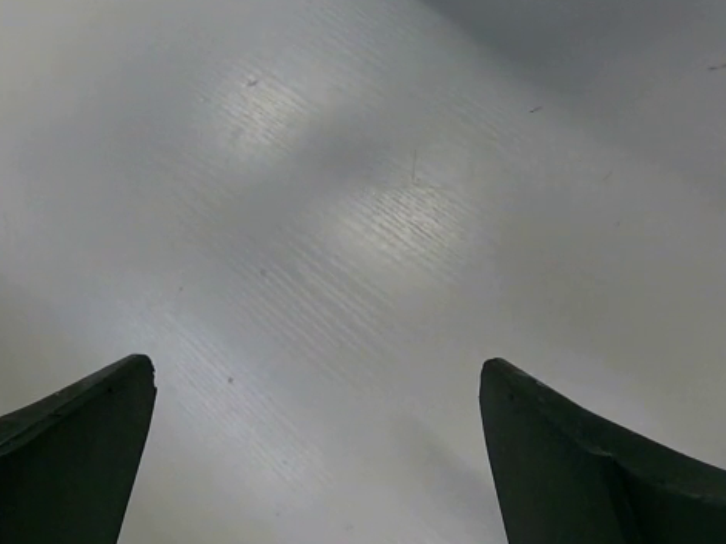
**What distance is the surface at 638,70 from the camera at? Roughly is fine. Tell me briefly.**
It's about 0.28 m away.

**What distance is the surface at 349,219 from the camera at? Roughly is fine. Tell me briefly.**
It's about 0.32 m away.

**What distance is the surface at 151,507 from the camera at? Roughly is fine. Tell me briefly.**
It's about 0.33 m away.

**What distance is the surface at 492,295 from the camera at? Roughly is fine. Tell me briefly.**
It's about 0.29 m away.

**What distance is the surface at 440,194 from the camera at? Roughly is fine. Tell me briefly.**
It's about 0.31 m away.

**What distance is the surface at 352,288 from the camera at? Roughly is fine. Tell me briefly.**
It's about 0.31 m away.

**What distance is the surface at 39,341 from the camera at? Roughly is fine. Tell me briefly.**
The depth is 0.36 m.

